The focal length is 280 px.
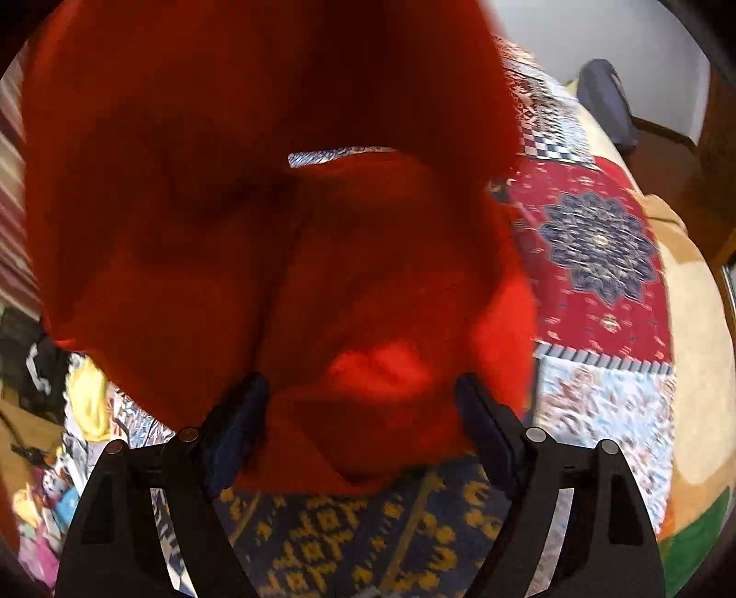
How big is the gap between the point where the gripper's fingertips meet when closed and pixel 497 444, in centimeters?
7.1

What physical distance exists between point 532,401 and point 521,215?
15.5cm

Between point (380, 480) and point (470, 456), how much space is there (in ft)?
0.146

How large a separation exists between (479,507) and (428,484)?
30 mm

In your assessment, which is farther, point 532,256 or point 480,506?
point 532,256

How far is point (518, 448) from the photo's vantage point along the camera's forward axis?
0.217 ft

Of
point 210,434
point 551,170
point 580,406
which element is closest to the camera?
point 210,434

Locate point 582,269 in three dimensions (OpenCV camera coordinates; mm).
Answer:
(173, -27, 170)

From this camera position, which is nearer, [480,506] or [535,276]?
[480,506]

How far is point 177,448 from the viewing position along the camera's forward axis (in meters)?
0.063

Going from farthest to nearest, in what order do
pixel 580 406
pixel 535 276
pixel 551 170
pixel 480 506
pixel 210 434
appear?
1. pixel 551 170
2. pixel 535 276
3. pixel 580 406
4. pixel 480 506
5. pixel 210 434

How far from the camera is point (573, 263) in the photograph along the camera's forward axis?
17.4 centimetres

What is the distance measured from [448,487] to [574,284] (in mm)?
166

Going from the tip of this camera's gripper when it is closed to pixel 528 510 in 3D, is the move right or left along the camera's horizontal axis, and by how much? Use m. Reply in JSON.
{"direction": "right", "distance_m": 0.038}

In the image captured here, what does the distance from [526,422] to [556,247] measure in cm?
14.1

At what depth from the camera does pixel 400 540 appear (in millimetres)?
98

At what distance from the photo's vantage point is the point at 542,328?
0.525 feet

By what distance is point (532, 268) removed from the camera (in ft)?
0.602

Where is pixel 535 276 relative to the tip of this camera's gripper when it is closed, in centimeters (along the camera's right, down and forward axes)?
(12.9, -5.7, 5.1)

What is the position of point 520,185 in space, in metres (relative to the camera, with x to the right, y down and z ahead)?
(0.153, -0.113, 0.221)

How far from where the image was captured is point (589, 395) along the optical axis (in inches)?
5.01

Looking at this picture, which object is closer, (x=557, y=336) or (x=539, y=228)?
(x=557, y=336)

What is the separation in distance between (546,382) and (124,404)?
1.311 ft

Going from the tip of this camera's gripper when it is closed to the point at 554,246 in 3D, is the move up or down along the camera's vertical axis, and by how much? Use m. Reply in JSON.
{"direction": "up", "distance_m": 0.084}

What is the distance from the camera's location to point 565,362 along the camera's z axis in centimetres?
14.4

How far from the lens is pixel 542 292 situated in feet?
0.567

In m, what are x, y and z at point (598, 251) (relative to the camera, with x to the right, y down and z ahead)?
(0.196, -0.044, 0.169)
